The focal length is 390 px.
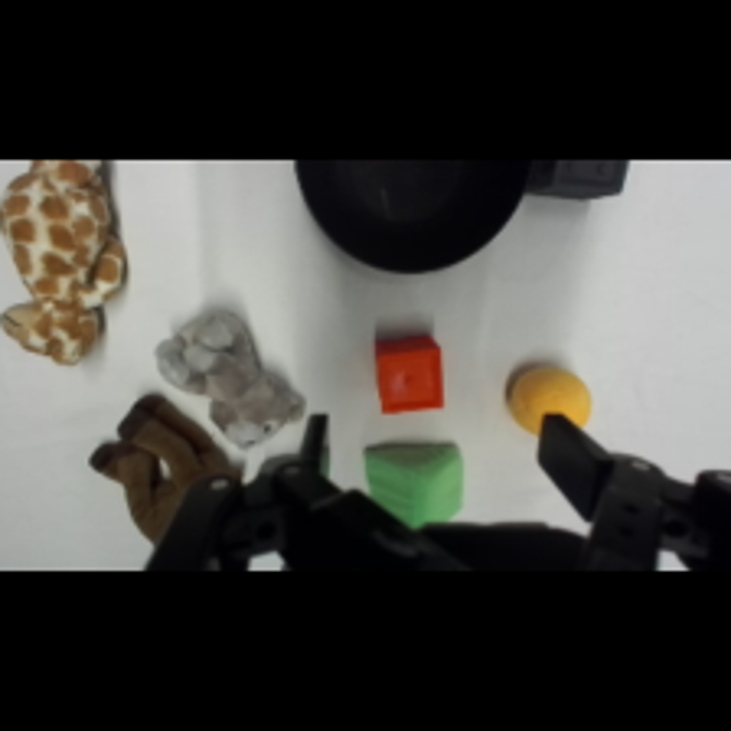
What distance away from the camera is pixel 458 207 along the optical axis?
0.348 metres

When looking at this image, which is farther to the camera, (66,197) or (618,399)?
(618,399)

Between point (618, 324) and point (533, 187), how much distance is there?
0.166 metres

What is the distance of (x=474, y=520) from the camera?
0.461 metres

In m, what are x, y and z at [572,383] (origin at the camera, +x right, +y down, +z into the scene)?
(0.189, 0.012, 0.363)

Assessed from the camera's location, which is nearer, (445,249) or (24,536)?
(445,249)

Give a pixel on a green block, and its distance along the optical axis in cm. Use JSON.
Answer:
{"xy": [416, 481], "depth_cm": 39.3}

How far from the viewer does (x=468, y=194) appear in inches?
13.61

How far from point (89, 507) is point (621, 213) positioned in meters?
0.632

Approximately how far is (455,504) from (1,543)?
52.5cm

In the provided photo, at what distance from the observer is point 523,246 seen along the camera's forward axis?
371 millimetres

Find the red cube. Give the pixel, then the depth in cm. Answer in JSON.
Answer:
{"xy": [409, 373], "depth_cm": 35.5}

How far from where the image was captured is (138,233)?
36.3cm

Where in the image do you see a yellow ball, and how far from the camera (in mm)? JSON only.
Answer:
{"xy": [546, 396], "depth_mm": 362}

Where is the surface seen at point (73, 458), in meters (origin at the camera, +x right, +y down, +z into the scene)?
(-0.319, 0.096, 0.429)

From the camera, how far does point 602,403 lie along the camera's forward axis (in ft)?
1.373

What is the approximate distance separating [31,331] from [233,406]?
177 mm

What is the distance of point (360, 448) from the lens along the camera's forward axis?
43.1 cm

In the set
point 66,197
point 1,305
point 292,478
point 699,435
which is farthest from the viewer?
point 699,435

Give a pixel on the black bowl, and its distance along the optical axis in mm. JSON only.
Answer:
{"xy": [412, 210], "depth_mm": 358}

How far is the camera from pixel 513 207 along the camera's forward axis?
0.984 feet
